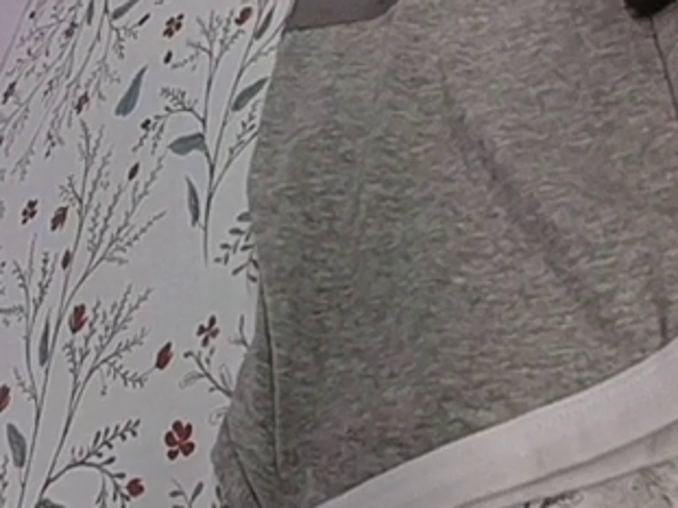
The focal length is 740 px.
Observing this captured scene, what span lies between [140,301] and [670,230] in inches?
9.11

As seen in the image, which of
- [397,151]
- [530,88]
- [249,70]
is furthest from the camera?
[249,70]

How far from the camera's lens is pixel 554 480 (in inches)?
7.61

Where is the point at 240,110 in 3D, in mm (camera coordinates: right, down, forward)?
(-45, -66, 334)

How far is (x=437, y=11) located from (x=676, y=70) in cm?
10.0

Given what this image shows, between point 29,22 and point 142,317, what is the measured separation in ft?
1.138

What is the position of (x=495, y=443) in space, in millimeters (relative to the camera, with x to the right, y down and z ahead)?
(43, 52, 195)

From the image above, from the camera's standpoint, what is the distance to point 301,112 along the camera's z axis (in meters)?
0.280

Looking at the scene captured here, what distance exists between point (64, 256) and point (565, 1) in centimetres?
28.2

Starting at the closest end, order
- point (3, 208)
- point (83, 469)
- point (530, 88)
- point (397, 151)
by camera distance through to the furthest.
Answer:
point (530, 88)
point (397, 151)
point (83, 469)
point (3, 208)

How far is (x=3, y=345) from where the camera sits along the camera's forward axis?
39.2cm

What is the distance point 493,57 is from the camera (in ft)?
0.804

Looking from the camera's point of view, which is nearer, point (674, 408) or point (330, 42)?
point (674, 408)

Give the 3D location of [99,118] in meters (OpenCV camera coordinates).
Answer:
(-0.139, -0.078, 0.411)

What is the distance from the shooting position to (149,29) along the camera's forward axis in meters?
0.415

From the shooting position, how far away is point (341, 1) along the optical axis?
29.3cm

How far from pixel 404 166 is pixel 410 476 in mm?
103

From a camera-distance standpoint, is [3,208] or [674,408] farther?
[3,208]

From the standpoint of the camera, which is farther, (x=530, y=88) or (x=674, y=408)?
(x=530, y=88)

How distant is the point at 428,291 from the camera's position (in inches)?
8.99

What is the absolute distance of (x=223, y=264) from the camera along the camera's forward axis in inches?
12.00

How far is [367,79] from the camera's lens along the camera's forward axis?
270 millimetres

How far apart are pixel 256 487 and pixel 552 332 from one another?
0.110m
